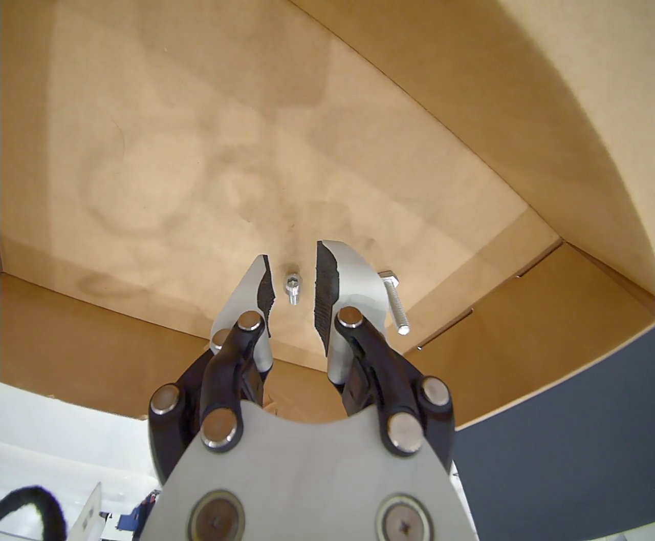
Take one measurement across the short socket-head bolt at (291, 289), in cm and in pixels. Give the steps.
Physical size ≈ 2.1 cm
Edge pixels: (290, 304), (294, 273)
Size in the image = sqrt((294 - 290)^2 + (304 - 273)^2) = 31 px
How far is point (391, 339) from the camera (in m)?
0.203
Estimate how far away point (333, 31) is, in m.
0.082
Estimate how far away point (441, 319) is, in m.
0.188
